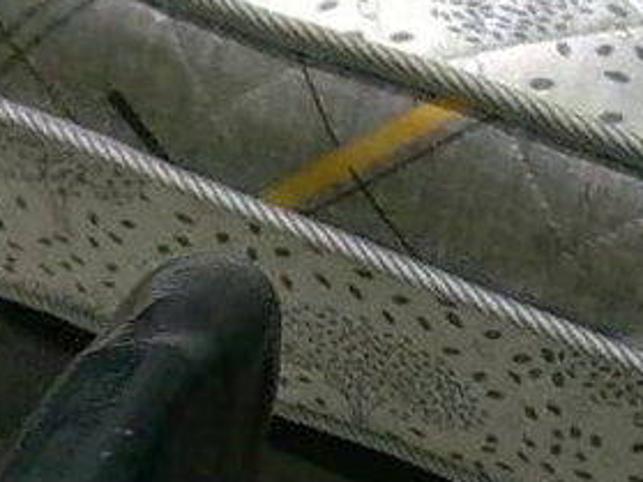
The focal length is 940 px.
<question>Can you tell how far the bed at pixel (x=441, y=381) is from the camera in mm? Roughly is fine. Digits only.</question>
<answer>384</answer>
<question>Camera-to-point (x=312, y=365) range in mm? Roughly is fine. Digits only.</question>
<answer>423</answer>
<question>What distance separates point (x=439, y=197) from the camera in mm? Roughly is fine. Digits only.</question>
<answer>324</answer>
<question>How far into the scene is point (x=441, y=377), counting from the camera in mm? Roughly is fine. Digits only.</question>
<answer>381</answer>
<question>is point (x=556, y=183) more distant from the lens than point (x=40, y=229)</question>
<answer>no</answer>
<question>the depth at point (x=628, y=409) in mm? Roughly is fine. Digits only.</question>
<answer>336</answer>
